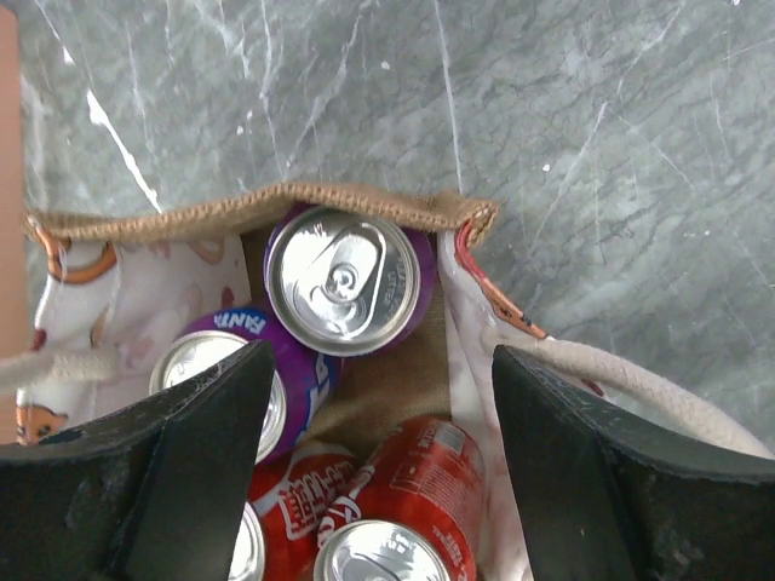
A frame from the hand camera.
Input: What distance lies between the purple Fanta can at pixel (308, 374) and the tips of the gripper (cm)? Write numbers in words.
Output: Five centimetres.
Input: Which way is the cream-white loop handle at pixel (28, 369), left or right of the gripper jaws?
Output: Left.
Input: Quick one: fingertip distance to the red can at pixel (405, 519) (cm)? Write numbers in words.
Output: Seven centimetres.
